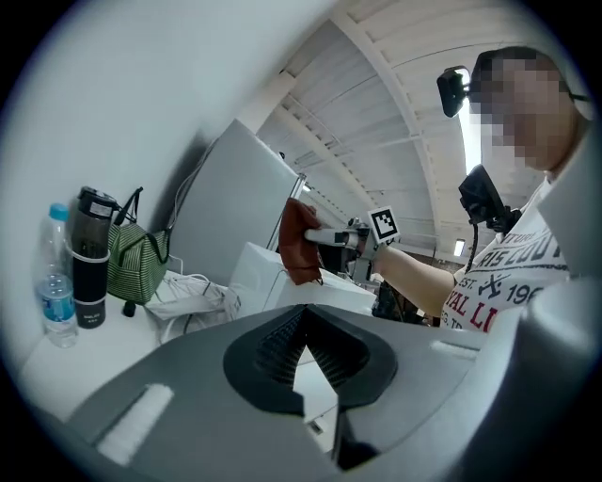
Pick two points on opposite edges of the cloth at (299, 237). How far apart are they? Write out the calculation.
True size ~ 15.7 cm
Edge pixels: (299, 284), (300, 201)
Size in the image = sqrt((300 - 299)**2 + (284 - 201)**2) = 83 px
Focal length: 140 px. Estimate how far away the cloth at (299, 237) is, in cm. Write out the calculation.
Distance from the camera = focal length * true size / size in the image = 140 * 15.7 / 83 = 26.5 cm
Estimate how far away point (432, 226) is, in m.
2.946
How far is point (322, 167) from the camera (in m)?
2.932
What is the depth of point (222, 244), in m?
0.633
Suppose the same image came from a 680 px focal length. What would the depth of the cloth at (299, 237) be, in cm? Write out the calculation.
Distance from the camera = focal length * true size / size in the image = 680 * 15.7 / 83 = 128.6 cm
